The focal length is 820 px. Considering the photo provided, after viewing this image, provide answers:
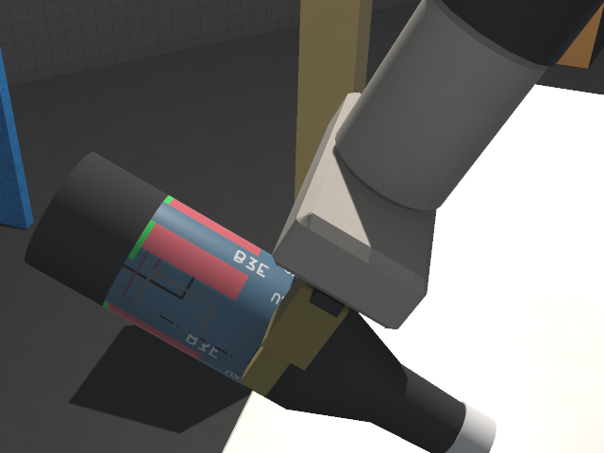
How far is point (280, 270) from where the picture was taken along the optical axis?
37.8cm

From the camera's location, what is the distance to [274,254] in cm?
29.5

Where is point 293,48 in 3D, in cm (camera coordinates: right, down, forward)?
(-3.4, -67.8, 313.0)

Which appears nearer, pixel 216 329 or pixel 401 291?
pixel 401 291

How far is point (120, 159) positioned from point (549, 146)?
1.621 meters

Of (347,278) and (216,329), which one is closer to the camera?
(347,278)

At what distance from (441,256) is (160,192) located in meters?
0.520

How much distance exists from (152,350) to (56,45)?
1461mm

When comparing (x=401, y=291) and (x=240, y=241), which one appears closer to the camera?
(x=401, y=291)

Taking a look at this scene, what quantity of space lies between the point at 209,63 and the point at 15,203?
3.701ft

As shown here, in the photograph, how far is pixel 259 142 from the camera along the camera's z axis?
2530 millimetres

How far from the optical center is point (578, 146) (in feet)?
3.455

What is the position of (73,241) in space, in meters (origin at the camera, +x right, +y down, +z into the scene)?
(-0.099, 0.006, 0.354)

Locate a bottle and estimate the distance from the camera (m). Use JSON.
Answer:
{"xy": [229, 306], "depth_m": 0.360}

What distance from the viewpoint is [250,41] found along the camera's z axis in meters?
3.177

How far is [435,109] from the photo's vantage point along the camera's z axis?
11.65 inches

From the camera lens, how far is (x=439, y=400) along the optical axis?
0.390 metres

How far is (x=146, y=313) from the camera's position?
36.4 cm
